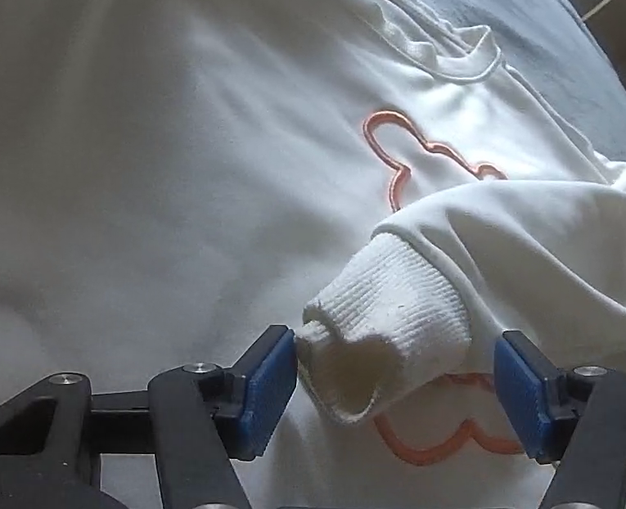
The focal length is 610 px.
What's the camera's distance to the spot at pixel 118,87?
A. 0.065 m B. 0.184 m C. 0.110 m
B
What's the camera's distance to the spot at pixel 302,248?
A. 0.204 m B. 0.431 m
A
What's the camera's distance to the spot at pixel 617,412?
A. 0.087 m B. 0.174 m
A
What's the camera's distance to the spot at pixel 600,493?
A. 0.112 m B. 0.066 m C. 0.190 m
B
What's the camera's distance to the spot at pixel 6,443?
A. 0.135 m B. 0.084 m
B
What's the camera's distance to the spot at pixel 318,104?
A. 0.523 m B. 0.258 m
B
